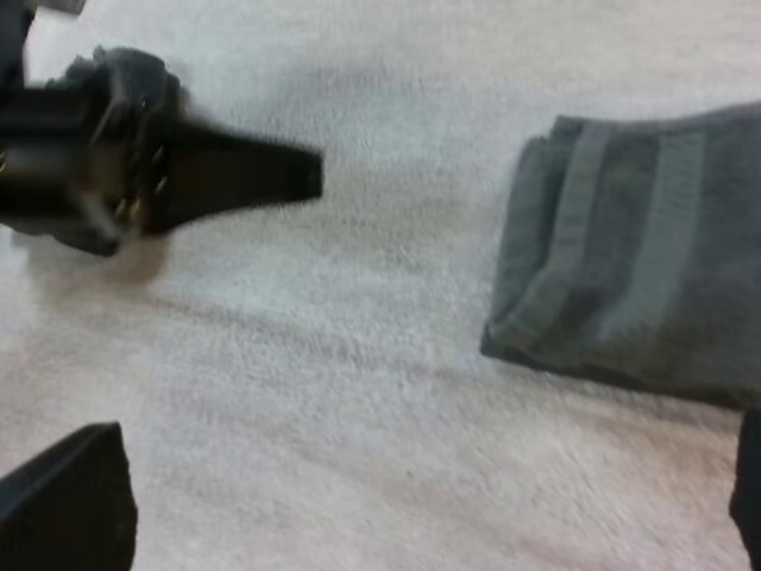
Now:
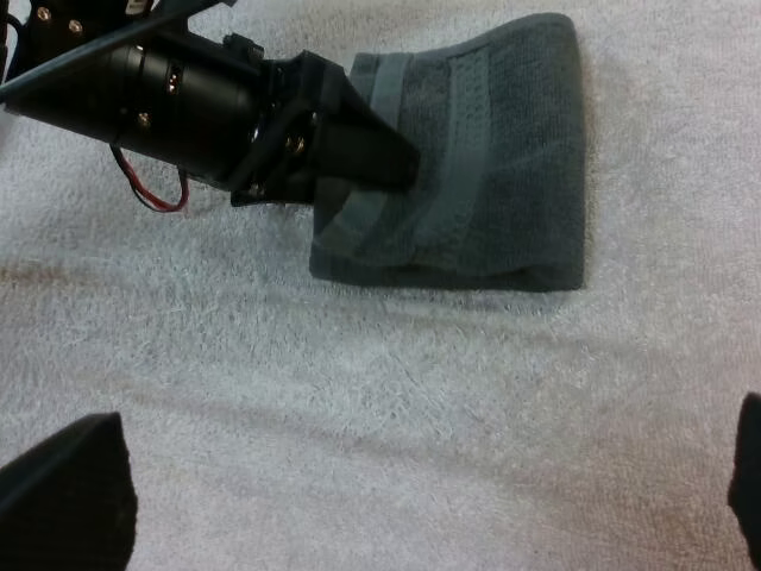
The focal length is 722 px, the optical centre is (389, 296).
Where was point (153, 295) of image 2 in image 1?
[325, 352]
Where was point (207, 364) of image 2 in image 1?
[372, 430]
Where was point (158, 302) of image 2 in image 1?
[329, 359]
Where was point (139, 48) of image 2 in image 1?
moved
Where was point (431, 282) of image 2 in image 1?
[617, 381]
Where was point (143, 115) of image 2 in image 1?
moved
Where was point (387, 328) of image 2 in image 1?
[564, 423]
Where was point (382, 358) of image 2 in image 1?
[556, 455]
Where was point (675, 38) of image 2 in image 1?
out of view
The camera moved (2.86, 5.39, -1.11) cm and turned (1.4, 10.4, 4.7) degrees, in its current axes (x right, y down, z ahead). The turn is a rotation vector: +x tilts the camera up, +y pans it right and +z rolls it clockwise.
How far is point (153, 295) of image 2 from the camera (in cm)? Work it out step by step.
In image 1: (325, 352)
Lens distortion: small
Without the rotation = (325, 352) rotated by (-1.4, -10.4, -4.7) degrees = (195, 383)
Parallax in y = 383 - 295 = 88 px
Pixels from centre = 383 - 296 = 87 px
Depth = (focal length * move down - pixels from centre * move ahead) / parallax = (722 * 5.39 - 87 * (-1.11)) / 88 = (3891.58 - (-96.57)) / 88 = 3988.15 / 88 = 45.3 cm
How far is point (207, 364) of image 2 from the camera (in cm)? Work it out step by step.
In image 1: (372, 430)
Lens distortion: small
Without the rotation = (372, 430) rotated by (-1.4, -10.4, -4.7) degrees = (251, 458)
Parallax in y = 458 - 364 = 94 px
Pixels from centre = 458 - 296 = 162 px
Depth = (focal length * move down - pixels from centre * move ahead) / parallax = (722 * 5.39 - 162 * (-1.11)) / 94 = (3891.58 - (-179.82)) / 94 = 4071.4 / 94 = 43.3 cm
